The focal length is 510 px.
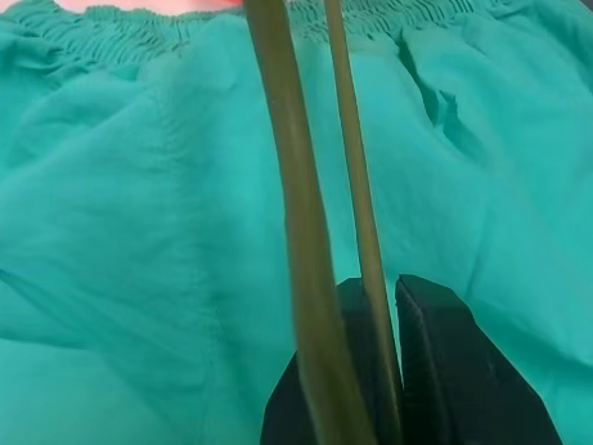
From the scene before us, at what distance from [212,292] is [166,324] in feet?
0.055

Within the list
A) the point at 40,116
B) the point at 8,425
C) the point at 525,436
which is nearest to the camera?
the point at 525,436

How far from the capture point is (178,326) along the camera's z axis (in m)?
0.156

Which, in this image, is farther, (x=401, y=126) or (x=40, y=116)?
(x=40, y=116)

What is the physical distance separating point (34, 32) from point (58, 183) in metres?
0.083

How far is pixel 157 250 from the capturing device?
0.523 ft

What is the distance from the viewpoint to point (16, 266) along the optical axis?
157 millimetres

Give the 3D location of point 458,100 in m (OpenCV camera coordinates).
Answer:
(0.053, -0.039, 0.163)

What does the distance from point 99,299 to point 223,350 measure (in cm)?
4.1

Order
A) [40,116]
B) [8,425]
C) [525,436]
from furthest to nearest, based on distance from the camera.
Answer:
1. [40,116]
2. [8,425]
3. [525,436]

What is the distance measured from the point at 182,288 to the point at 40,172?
0.057 metres

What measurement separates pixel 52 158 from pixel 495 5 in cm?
18.7

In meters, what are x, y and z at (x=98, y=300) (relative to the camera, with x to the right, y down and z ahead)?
(-0.059, 0.024, 0.157)

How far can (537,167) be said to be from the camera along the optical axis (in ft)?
0.561

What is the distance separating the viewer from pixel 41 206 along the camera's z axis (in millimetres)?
161

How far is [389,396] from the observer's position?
72 mm

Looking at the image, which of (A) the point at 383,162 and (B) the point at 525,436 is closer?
(B) the point at 525,436

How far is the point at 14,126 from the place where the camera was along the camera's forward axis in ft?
0.641

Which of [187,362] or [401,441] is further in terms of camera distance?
[187,362]

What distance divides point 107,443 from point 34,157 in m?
0.102

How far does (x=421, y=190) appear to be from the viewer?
5.64 inches

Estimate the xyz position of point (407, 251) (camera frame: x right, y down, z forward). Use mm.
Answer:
(32, 9, 146)

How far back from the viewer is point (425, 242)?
5.65 inches
